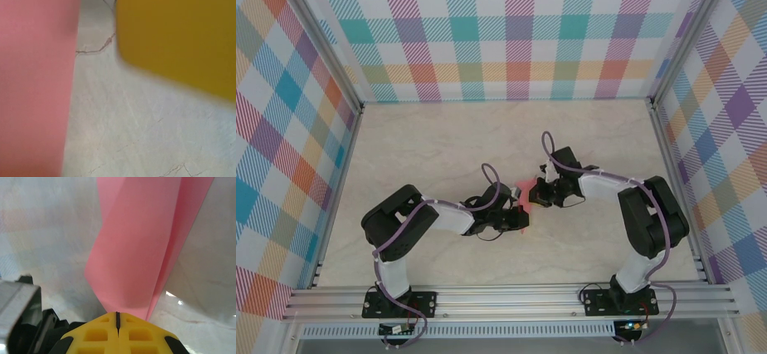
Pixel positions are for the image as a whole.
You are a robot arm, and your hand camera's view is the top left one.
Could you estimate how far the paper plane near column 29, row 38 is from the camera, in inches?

2.7 in

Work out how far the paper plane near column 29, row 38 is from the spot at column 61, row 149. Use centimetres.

3.5 cm

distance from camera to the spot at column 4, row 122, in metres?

0.067 m

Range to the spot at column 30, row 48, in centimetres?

6.9 cm

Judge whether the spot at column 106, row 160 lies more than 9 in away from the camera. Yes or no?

no

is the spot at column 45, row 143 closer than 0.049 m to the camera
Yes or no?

no

